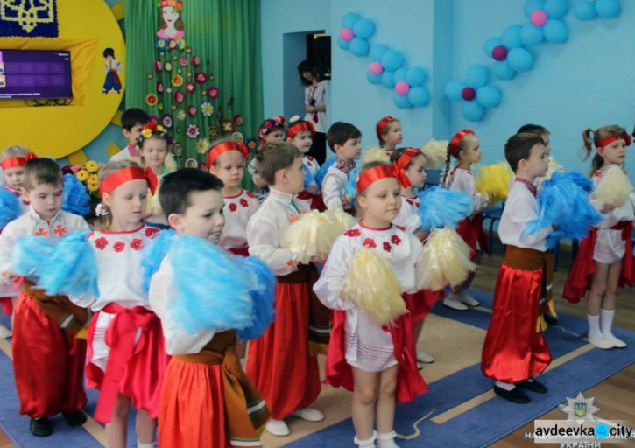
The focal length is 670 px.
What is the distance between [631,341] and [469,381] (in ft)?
4.41

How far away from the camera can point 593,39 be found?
6.54 metres

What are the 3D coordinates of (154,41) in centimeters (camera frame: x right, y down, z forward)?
(-234, -262, 958)

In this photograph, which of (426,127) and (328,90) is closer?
(426,127)

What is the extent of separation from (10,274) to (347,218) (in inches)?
60.6

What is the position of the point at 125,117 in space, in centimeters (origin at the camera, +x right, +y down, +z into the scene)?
(-156, -87, 544)

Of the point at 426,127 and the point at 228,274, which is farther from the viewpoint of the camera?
the point at 426,127

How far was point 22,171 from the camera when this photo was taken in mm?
4053

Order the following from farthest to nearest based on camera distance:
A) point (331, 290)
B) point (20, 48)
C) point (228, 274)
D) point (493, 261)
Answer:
point (20, 48) > point (493, 261) > point (331, 290) > point (228, 274)

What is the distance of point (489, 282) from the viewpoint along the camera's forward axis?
5.92 m

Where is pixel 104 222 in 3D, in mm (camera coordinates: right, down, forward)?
(-878, -5, 2748)

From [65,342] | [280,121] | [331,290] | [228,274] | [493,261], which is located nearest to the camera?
[228,274]

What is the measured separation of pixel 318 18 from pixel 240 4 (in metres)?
1.50

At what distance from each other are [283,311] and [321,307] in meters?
0.19

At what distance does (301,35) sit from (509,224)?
761 cm

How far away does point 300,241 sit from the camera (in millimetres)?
2867

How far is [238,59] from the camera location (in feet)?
34.1

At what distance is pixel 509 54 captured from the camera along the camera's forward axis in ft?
23.0

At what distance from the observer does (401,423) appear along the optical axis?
332 cm

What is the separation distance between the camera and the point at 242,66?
1044 cm

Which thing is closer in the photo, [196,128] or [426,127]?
[426,127]

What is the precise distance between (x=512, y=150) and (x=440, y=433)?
1.49 m

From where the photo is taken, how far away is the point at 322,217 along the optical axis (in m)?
2.94
